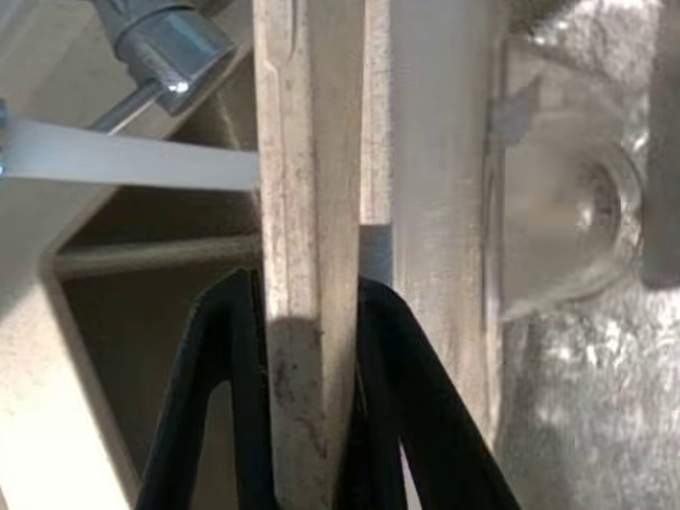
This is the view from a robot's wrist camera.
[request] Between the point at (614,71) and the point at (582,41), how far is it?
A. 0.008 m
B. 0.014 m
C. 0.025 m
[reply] C. 0.025 m
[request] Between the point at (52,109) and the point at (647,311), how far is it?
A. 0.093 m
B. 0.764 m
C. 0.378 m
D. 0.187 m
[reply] C. 0.378 m
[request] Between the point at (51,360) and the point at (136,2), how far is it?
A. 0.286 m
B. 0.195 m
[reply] A. 0.286 m
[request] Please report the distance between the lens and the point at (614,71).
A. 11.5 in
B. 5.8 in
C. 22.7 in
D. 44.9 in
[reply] C. 22.7 in
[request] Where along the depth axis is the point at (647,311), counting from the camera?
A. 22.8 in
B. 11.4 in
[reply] A. 22.8 in
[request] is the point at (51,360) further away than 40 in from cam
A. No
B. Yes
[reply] A. No
